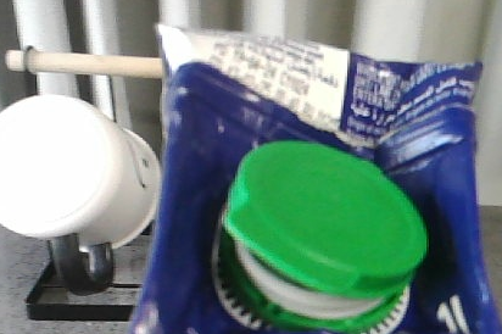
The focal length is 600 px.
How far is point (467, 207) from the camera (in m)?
0.08
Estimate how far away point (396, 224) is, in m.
0.08
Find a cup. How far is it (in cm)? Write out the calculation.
Location: (63, 176)
Edge pixels: (21, 234), (120, 128)
Span in the image = sqrt((120 - 21)^2 + (234 - 128)^2) = 145 px
True span ≈ 8.3 cm
Distance from the camera = focal length * true span / span in the image = 600 * 8.3 / 145 = 34.3 cm
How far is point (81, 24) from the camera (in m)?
0.53
